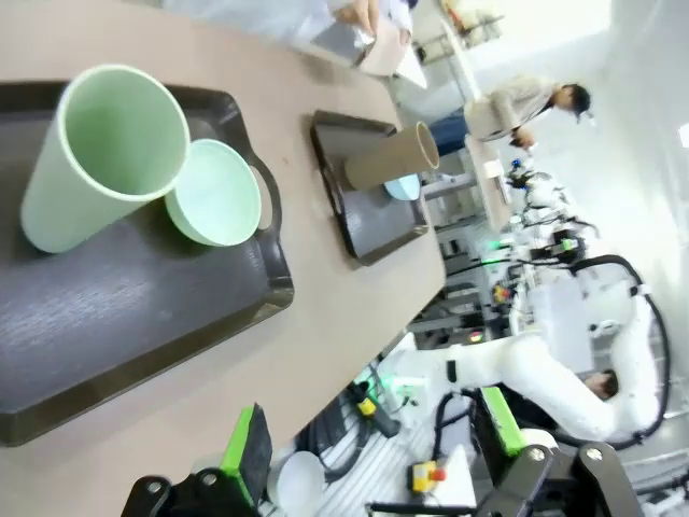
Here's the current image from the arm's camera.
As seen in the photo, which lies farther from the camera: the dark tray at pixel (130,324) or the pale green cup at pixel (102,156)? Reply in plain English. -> That's the dark tray.
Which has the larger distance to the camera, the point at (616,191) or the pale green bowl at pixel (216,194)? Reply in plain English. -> The point at (616,191), I'd say.
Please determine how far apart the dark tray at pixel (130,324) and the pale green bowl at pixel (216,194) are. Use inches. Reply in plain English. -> It comes to 6.7 in.
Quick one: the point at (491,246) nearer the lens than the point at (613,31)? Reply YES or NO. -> YES
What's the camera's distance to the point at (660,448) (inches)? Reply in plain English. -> I'd say 86.5 in.
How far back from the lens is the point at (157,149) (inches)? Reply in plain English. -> Roughly 9.0 in from the viewpoint.
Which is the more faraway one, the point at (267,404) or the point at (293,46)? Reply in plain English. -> The point at (293,46), it's more distant.
